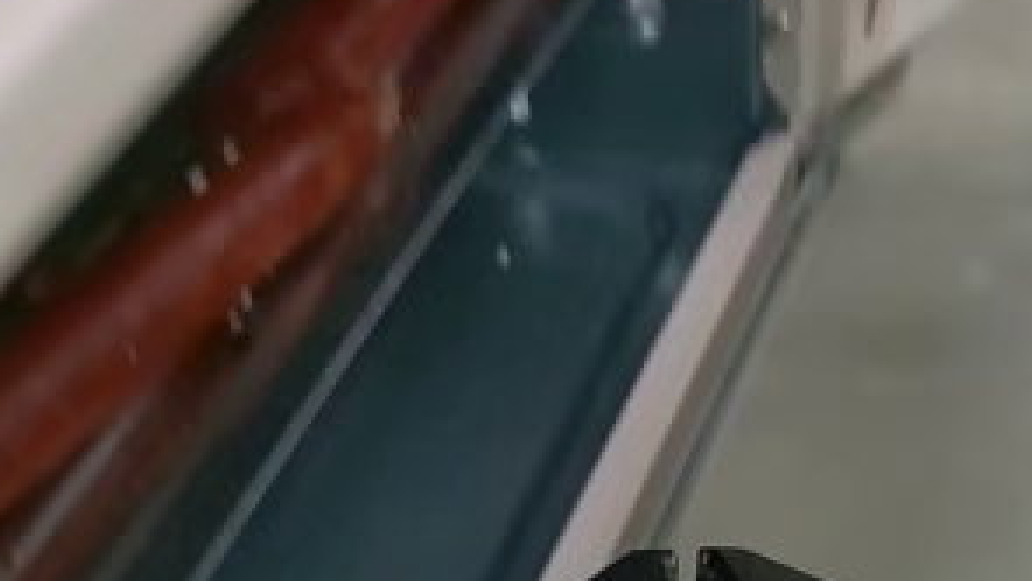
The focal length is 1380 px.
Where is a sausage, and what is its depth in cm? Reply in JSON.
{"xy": [57, 376], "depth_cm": 17.8}
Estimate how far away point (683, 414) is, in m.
0.284
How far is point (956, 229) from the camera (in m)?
0.329
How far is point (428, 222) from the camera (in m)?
0.218
